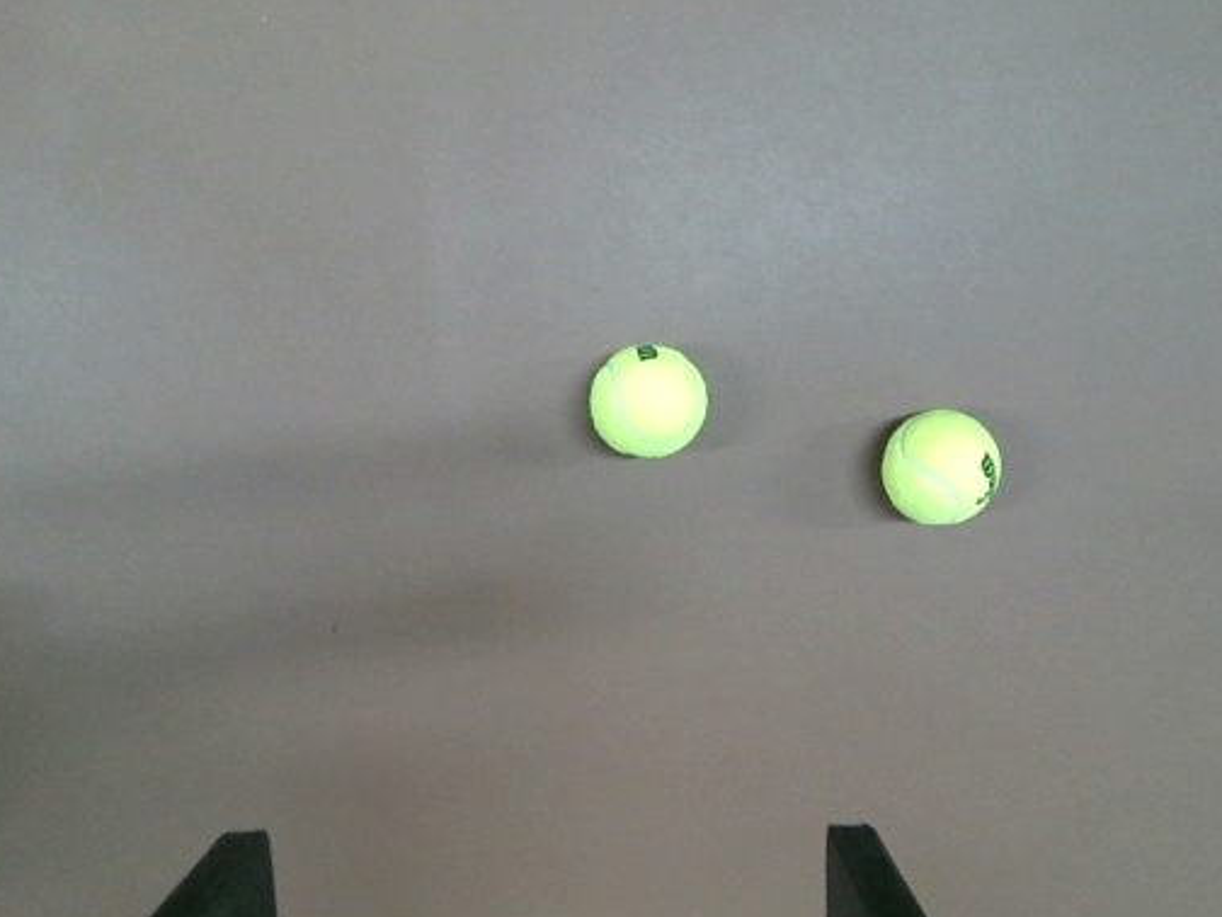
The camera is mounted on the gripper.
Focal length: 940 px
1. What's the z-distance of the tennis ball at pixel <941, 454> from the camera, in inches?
21.0 inches
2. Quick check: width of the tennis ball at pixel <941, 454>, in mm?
64 millimeters
